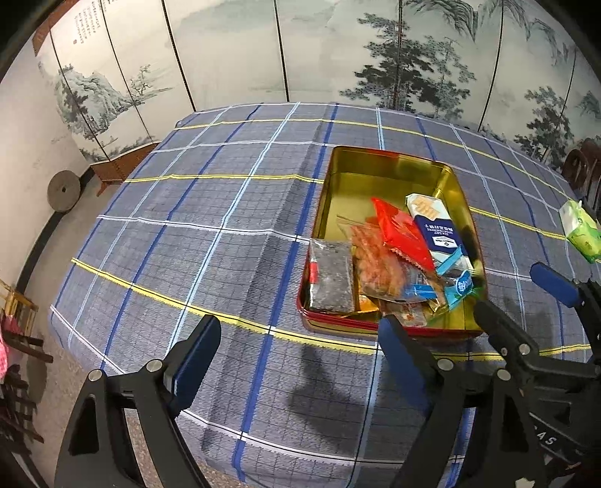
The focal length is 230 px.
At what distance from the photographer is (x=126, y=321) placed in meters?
0.223

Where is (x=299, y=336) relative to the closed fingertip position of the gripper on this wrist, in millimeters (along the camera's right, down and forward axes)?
(0, 41, 77)

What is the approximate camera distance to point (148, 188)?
36.7cm

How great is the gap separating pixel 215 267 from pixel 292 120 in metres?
0.377

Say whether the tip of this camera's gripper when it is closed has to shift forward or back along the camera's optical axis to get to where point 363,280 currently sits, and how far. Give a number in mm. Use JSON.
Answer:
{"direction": "forward", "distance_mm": 39}

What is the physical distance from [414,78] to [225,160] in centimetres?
87.8

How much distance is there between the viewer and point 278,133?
1.375 feet

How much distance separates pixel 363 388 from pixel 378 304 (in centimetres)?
7.8

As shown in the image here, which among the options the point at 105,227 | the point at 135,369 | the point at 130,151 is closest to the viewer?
the point at 135,369

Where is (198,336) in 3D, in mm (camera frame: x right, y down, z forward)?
(-44, 35, 89)

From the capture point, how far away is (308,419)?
16.4 centimetres

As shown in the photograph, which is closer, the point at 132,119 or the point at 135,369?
the point at 135,369

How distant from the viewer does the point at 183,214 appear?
0.312 m

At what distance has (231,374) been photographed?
19.0 centimetres

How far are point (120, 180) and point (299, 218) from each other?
2017mm

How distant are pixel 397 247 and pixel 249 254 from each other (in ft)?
0.524

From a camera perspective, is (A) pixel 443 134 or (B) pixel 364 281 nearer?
(B) pixel 364 281

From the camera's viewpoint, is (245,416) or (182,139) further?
(182,139)

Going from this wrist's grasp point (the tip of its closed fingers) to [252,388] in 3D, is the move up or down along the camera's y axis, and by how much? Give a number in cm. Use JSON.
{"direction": "down", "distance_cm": 8.6}

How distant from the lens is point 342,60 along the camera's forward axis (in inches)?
27.17

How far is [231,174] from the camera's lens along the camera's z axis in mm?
353

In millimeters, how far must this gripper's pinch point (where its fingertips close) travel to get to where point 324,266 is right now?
62

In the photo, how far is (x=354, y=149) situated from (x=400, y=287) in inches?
8.25

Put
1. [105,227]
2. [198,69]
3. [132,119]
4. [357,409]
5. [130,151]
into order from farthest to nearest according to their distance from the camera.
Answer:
1. [130,151]
2. [132,119]
3. [198,69]
4. [105,227]
5. [357,409]

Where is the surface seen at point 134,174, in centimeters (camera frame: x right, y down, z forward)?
(-38.3, -18.7, 41.2)

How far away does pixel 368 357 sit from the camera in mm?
190

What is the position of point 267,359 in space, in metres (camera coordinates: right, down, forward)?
(-0.030, 0.096, 0.198)
